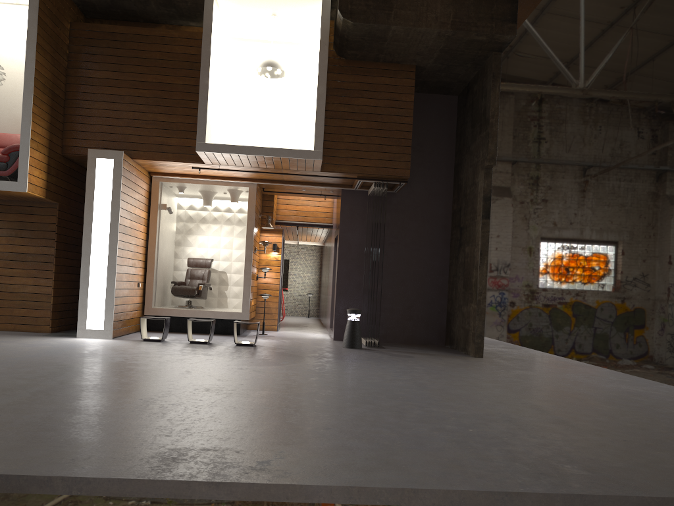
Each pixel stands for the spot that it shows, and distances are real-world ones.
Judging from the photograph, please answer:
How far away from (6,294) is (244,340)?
4.08 metres

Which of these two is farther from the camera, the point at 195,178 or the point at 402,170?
the point at 195,178

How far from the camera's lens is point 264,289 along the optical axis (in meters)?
13.2

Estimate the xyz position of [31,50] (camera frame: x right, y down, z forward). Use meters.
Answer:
(-4.63, -3.51, 8.83)

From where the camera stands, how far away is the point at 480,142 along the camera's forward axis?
1013 cm

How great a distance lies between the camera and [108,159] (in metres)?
9.54

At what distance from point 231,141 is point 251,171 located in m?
1.08

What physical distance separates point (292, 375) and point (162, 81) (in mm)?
6243

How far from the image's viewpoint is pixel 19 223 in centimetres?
992

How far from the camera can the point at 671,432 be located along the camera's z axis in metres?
4.70

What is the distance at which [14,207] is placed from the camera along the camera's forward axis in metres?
9.92

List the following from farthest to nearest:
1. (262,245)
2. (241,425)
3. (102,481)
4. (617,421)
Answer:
(262,245) > (617,421) > (241,425) > (102,481)

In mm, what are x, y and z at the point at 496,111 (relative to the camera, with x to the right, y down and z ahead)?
(2645, -2823, 9660)

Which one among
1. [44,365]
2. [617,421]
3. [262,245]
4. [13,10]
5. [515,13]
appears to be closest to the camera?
[617,421]

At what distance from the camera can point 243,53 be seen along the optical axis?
1097 centimetres

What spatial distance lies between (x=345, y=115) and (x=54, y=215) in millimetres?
5295

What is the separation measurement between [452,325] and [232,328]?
170 inches

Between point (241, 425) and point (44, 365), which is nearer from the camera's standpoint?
point (241, 425)

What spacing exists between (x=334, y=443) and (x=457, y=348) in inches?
290

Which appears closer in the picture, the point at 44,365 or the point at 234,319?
the point at 44,365

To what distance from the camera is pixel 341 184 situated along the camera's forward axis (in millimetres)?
11333

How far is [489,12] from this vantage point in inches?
355

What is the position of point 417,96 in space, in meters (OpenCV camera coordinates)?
(1.63, -3.75, 11.79)
